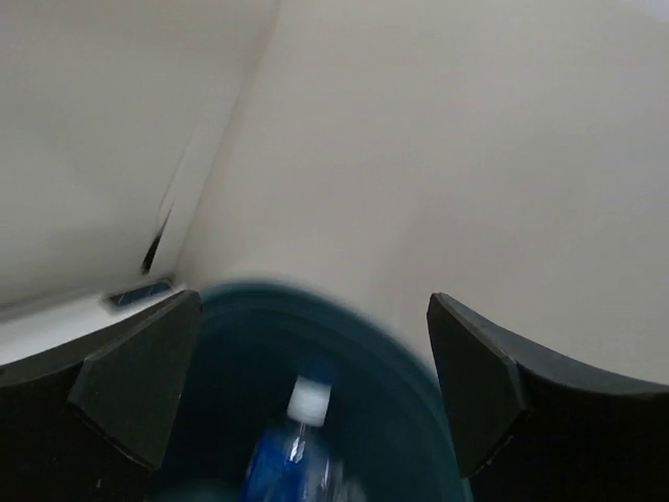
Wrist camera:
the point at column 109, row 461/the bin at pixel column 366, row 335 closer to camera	point at column 109, row 461
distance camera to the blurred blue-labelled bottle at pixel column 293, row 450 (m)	0.311
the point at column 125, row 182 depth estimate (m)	0.481
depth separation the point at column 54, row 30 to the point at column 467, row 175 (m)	0.118
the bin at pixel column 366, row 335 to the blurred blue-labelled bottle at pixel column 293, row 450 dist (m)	0.108
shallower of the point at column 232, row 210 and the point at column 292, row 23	point at column 292, row 23
